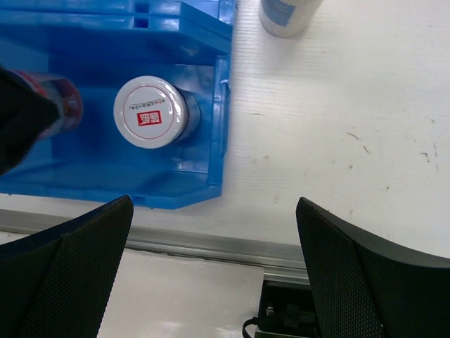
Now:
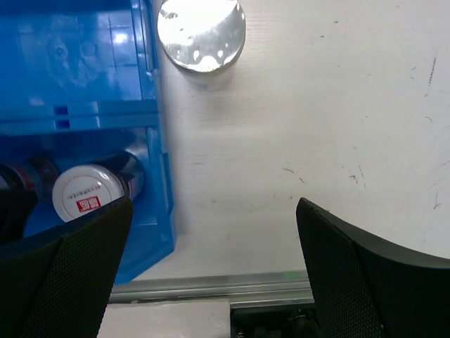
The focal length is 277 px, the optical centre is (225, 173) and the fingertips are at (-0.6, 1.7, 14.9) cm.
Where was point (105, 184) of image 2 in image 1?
[171, 99]
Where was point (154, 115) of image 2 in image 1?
[227, 41]
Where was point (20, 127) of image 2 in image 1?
[98, 21]
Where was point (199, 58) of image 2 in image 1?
out of view
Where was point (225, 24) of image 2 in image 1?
out of view
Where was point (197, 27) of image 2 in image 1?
out of view
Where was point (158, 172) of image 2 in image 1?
[219, 108]
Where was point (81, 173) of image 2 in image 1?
[149, 83]
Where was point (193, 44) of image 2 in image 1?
out of view
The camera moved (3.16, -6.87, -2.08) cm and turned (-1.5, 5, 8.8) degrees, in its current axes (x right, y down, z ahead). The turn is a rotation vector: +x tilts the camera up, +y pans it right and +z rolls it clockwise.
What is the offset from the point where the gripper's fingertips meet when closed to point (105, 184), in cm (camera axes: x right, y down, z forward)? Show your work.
Match in image 1: (171, 99)
Lens distortion: small
Without the rotation = (171, 99) rotated by (1.5, -5, -8.8) degrees = (133, 101)
Shift in y = 101 − 184 = -83 px
Pixels from centre = 101 − 173 = -72 px
Depth = (focal length × move down − pixels from centre × move ahead) ÷ shift = (277 × (-6.87) − (-72) × (-2.08)) ÷ (-83) = (-1902.99 − 149.76) ÷ (-83) = -2052.75 ÷ (-83) = 24.7 cm
Right of the camera = (x − centre x) × depth ÷ focal length = (105 − 225) × 24.7 ÷ 277 = -10.7 cm
Down from the camera = (y − centre y) × depth ÷ focal length = (184 − 173) × 24.7 ÷ 277 = 1.0 cm
From the fingertips = (right, down, depth) − fingertips = (-10.7, 1.0, 24.7) − (-0.6, 1.7, 14.9) = (-10.1, -0.7, 9.8) cm
Between the fingers? no
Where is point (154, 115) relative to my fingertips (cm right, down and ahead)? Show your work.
Match in image 1: (227, 41)
Lens distortion: small
Without the rotation = (227, 41) rotated by (1.5, -5, -8.8) degrees = (182, 34)
Shift in y = 34 − 115 = -81 px
Pixels from centre = 34 − 173 = -139 px
Depth = (focal length × move down − pixels from centre × move ahead) ÷ shift = (277 × (-6.87) − (-139) × (-2.08)) ÷ (-81) = (-1902.99 − 289.12) ÷ (-81) = -2192.11 ÷ (-81) = 27.1 cm
Right of the camera = (x − centre x) × depth ÷ focal length = (154 − 225) × 27.1 ÷ 277 = -6.9 cm
Down from the camera = (y − centre y) × depth ÷ focal length = (115 − 173) × 27.1 ÷ 277 = -5.7 cm
From the fingertips = (right, down, depth) − fingertips = (-6.9, -5.7, 27.1) − (-0.6, 1.7, 14.9) = (-6.3, -7.4, 12.2) cm
Between the fingers? no
